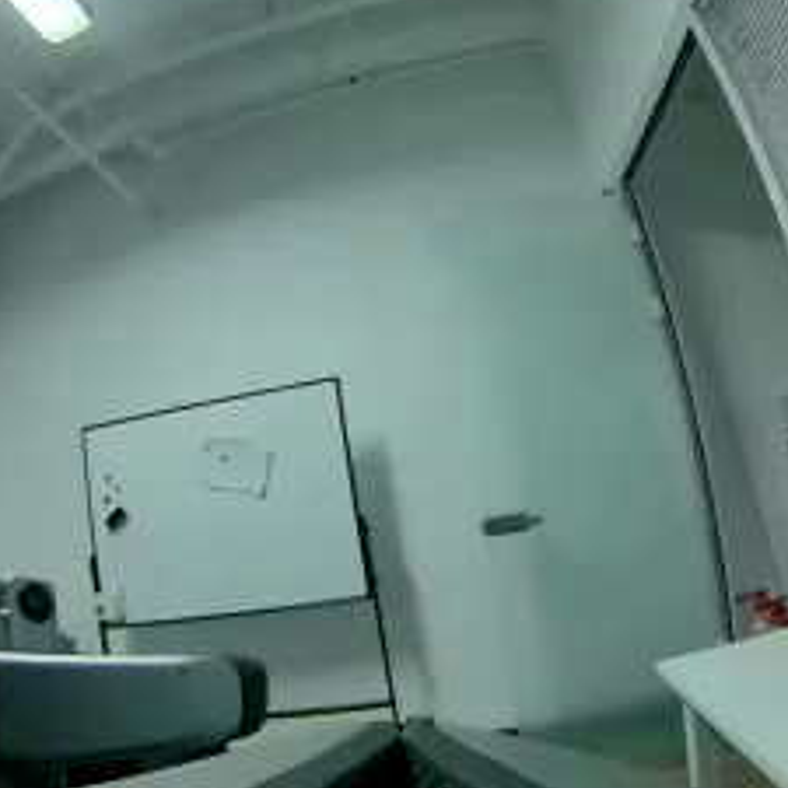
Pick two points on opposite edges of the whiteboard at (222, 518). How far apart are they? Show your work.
Real size ≈ 84.4 cm
Edge pixels: (208, 406), (235, 610)
Size in pixels = √((235 − 208)² + (610 − 406)²) = 206 px
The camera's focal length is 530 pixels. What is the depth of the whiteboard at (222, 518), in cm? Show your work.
Distance = focal length × real size ÷ size in pixels = 530 × 84.4 ÷ 206 = 217.1 cm
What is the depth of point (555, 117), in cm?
243.4
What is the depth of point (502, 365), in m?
2.08
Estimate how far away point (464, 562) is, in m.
2.26
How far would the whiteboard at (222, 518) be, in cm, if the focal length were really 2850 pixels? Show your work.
Distance = focal length × real size ÷ size in pixels = 2850 × 84.4 ÷ 206 = 1167.7 cm
